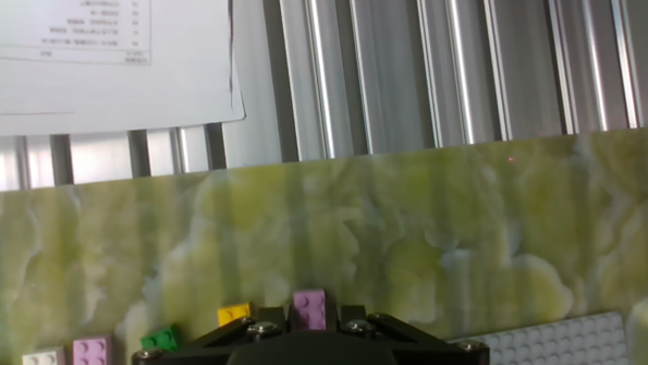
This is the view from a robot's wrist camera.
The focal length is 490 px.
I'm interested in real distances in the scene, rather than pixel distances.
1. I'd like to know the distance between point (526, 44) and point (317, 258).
7 inches.
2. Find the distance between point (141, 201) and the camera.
10 inches.
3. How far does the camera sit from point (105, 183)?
10 inches.
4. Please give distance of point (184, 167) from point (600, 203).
9 inches.
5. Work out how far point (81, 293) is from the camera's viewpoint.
10 inches.
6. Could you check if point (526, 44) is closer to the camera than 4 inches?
No.
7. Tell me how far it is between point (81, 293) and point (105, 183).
2 inches.
